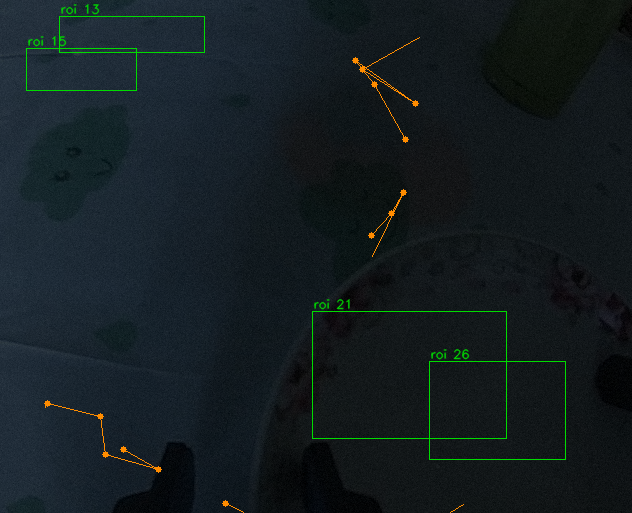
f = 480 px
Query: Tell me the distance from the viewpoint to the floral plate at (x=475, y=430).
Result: approximately 14.7 cm
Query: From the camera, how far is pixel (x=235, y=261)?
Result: approximately 16.5 cm
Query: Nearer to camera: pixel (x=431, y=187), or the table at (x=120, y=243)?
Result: the table at (x=120, y=243)
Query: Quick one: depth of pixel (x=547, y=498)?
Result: approximately 13.9 cm
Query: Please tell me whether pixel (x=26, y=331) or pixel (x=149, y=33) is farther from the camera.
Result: pixel (x=149, y=33)
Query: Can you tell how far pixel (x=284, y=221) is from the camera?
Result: approximately 17.8 cm
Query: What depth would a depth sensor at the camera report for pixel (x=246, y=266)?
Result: approximately 16.5 cm
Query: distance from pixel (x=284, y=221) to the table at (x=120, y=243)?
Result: approximately 6.1 cm
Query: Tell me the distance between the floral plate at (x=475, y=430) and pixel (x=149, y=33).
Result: approximately 25.4 cm
